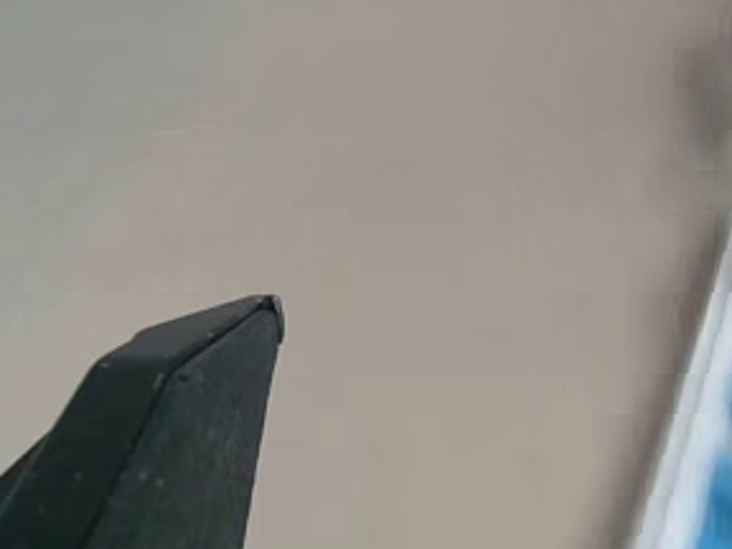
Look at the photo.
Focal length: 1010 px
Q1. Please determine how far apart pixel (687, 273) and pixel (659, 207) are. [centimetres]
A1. 4 cm

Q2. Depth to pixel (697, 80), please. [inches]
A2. 16 in

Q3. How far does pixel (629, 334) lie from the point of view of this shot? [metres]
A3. 0.29 m

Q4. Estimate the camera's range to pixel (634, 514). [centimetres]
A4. 24 cm

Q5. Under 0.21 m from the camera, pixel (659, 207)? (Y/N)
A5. N

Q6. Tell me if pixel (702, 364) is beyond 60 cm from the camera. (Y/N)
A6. N

